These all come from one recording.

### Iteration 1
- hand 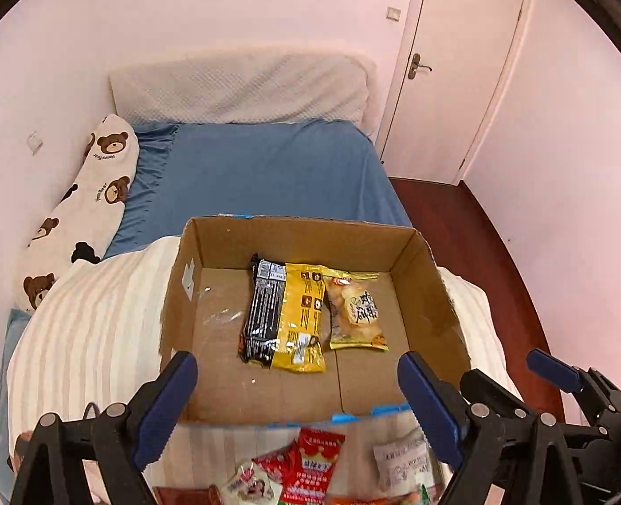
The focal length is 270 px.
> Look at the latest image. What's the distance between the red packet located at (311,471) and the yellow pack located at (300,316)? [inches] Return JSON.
{"estimate_in": 8.1}
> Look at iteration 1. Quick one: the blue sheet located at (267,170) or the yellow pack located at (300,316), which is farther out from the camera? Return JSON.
{"estimate": "blue sheet"}

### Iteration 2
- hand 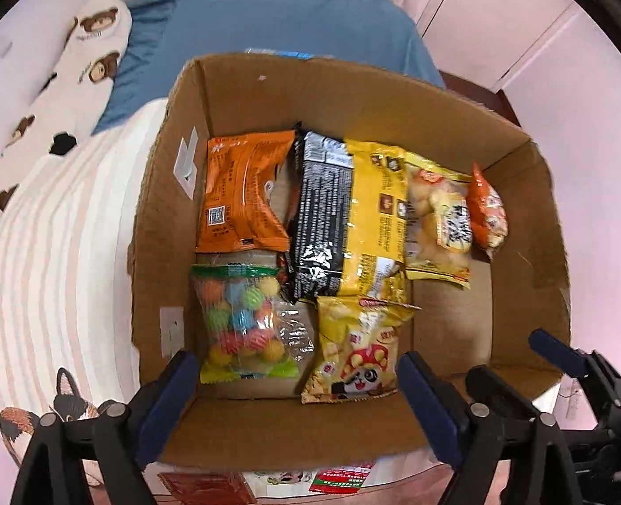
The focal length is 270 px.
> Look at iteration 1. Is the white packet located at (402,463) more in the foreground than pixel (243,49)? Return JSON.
{"estimate": true}
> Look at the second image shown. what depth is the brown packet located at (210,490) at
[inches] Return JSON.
{"estimate_in": 6.9}
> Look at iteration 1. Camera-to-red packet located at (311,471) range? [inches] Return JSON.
{"estimate_in": 10.0}
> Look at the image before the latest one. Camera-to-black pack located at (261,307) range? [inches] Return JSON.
{"estimate_in": 13.6}
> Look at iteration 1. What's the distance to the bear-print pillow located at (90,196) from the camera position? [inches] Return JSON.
{"estimate_in": 33.0}
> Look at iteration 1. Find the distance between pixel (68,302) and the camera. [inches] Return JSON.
{"estimate_in": 12.8}
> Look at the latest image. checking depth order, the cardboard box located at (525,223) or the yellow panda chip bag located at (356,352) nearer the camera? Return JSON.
{"estimate": "yellow panda chip bag"}
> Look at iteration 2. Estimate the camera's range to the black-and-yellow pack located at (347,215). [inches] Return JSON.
{"estimate_in": 8.6}
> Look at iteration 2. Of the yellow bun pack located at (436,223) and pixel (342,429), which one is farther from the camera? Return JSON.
{"estimate": "yellow bun pack located at (436,223)"}
